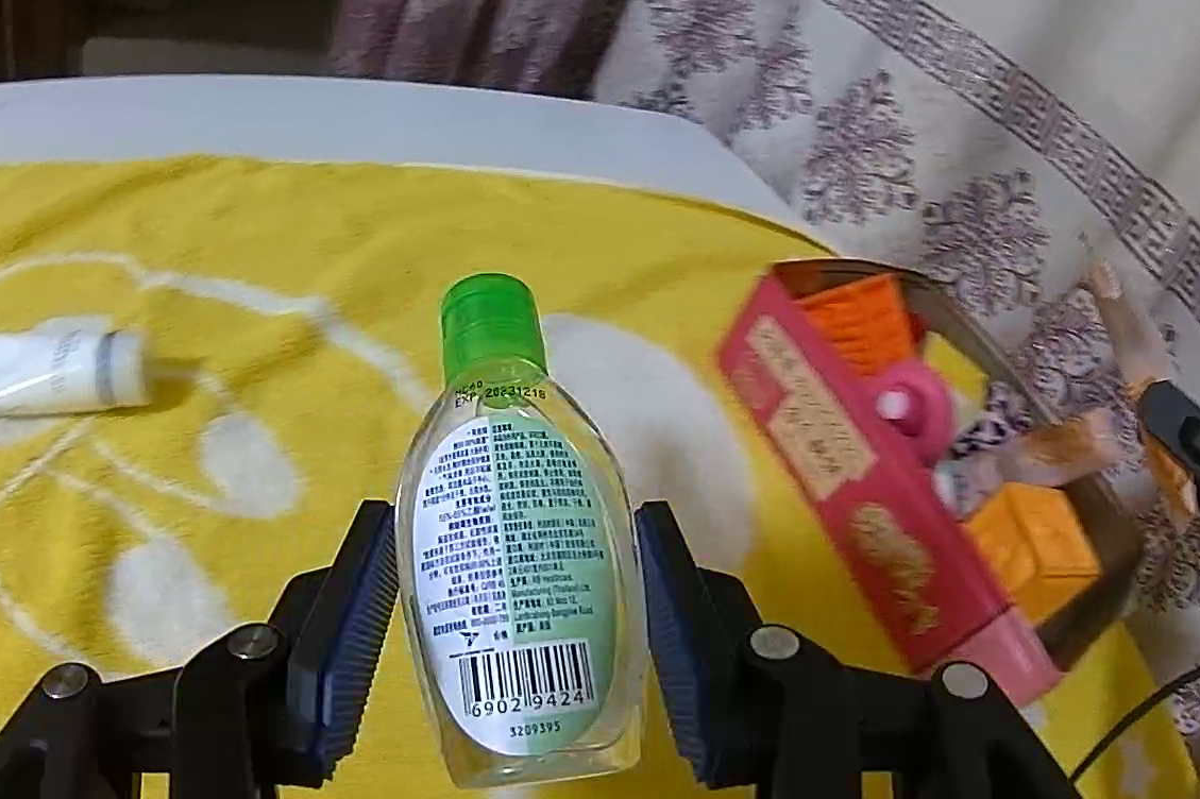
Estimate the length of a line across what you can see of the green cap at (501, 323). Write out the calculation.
Actual span ≈ 2.1 cm
Endpoints: (442, 331), (538, 319)
Span in the image = √((538 − 442)² + (331 − 319)²) = 97 px
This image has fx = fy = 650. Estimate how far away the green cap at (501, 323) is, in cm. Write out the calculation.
Distance = focal length × actual span ÷ span in the image = 650 × 2.1 ÷ 97 = 14.1 cm
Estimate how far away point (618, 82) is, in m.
0.743
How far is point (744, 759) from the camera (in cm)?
6.4
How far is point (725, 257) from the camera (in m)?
0.417
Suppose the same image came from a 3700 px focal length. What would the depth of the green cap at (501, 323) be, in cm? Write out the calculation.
Distance = focal length × actual span ÷ span in the image = 3700 × 2.1 ÷ 97 = 80.1 cm
